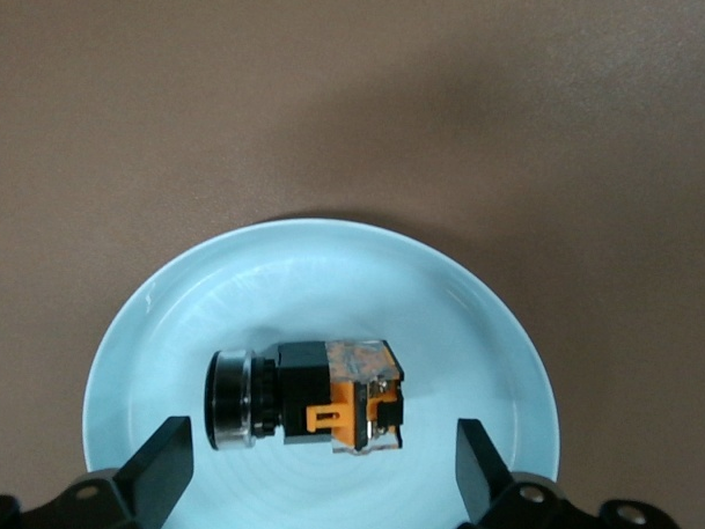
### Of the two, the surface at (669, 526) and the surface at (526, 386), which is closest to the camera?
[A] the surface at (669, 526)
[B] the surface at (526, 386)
A

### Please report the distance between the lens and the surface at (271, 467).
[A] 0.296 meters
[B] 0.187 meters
B

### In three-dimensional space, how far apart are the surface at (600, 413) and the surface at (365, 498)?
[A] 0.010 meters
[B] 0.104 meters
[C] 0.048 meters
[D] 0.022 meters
B

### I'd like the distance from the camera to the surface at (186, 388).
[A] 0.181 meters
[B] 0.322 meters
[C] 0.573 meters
A

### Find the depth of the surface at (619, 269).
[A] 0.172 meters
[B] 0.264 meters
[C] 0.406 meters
A

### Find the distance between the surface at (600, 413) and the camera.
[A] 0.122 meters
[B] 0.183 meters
B

